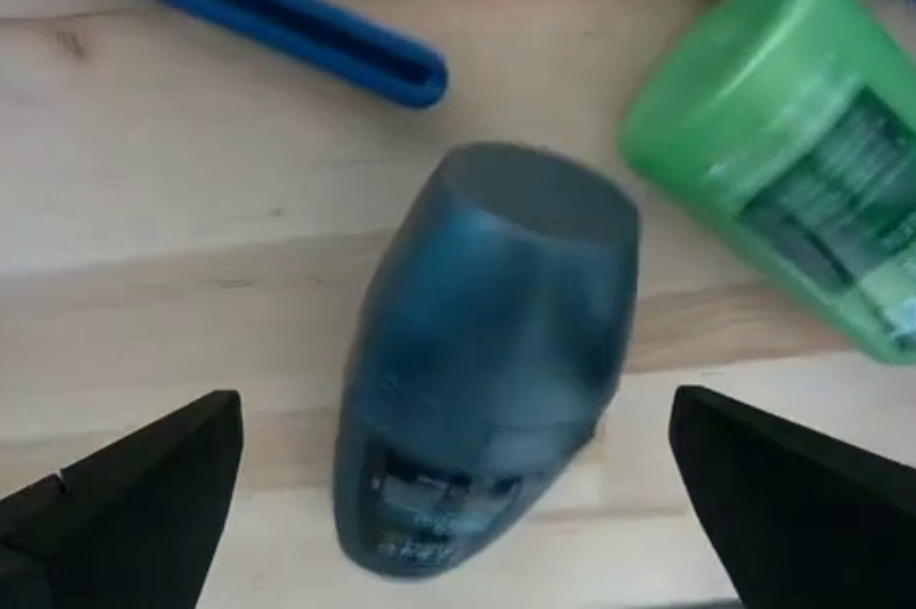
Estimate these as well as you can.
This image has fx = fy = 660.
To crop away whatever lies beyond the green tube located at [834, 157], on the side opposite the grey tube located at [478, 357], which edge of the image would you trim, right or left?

right

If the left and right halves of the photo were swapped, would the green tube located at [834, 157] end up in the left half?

yes

